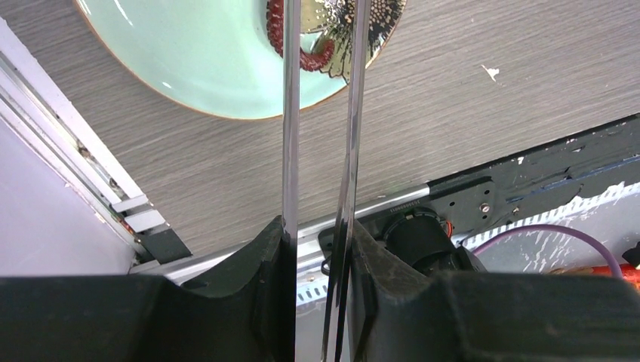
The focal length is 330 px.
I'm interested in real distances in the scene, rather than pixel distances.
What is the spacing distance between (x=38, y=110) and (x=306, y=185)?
0.718 ft

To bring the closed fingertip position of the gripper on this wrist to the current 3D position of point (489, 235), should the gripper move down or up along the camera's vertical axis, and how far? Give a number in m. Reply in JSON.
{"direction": "down", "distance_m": 0.049}

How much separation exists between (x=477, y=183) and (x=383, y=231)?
11.3 cm

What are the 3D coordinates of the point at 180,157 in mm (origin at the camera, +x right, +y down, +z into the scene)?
(-116, -22, 271)

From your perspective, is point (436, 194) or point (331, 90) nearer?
point (331, 90)

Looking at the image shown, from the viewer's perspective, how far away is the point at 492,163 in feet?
1.130

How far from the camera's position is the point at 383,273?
0.265 feet

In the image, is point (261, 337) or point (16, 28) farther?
point (16, 28)

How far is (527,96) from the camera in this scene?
30.0cm

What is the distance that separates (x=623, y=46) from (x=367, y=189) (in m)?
0.258

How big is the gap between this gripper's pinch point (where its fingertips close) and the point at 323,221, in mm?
198

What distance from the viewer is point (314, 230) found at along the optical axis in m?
0.351

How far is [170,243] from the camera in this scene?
13.63 inches

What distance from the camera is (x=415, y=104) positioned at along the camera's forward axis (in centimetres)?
28.3

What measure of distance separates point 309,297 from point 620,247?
478 mm

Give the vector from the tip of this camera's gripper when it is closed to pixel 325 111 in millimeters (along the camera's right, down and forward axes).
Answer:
(7, -77, 122)

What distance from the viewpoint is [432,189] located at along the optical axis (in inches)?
13.67

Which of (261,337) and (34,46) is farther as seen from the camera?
(34,46)

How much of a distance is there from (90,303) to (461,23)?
0.936 feet

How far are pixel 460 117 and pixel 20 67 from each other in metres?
0.341

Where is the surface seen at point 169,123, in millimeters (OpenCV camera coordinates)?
(-117, -47, 252)

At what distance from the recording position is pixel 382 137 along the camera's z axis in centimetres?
29.7

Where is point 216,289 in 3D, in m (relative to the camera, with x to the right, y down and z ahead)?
(-0.021, 0.022, 0.067)

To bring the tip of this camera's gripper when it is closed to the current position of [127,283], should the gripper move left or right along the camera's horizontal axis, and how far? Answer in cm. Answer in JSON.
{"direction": "left", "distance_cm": 1.8}

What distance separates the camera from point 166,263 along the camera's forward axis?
363 millimetres

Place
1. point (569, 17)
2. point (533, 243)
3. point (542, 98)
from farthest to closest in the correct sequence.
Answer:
1. point (533, 243)
2. point (542, 98)
3. point (569, 17)

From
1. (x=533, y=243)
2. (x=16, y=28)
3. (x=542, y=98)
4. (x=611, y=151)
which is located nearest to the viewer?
(x=16, y=28)
